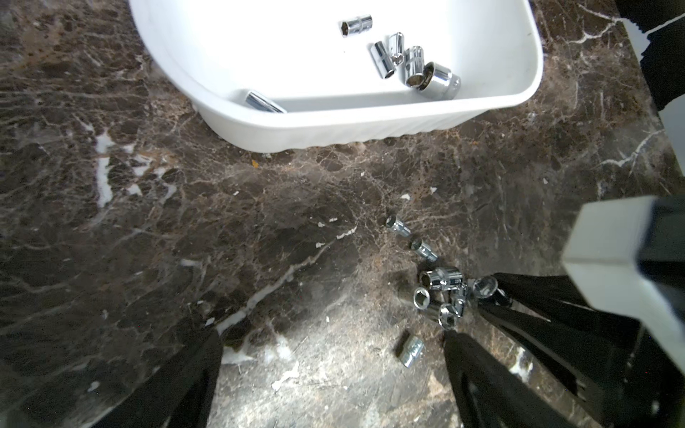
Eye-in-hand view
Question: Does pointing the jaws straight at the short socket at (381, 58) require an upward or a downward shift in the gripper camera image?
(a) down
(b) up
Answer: b

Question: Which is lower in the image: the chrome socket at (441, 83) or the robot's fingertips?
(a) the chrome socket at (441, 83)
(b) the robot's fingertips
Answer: b

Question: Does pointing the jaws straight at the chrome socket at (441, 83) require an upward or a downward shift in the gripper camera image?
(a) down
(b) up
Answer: b

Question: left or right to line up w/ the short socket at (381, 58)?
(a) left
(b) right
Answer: b

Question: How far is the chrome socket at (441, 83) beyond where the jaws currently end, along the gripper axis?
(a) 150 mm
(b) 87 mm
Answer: a

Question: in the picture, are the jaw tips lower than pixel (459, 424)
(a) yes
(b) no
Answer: b

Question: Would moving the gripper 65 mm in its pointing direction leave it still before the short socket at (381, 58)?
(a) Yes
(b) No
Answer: a

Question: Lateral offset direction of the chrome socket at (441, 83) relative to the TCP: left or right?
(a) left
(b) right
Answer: b

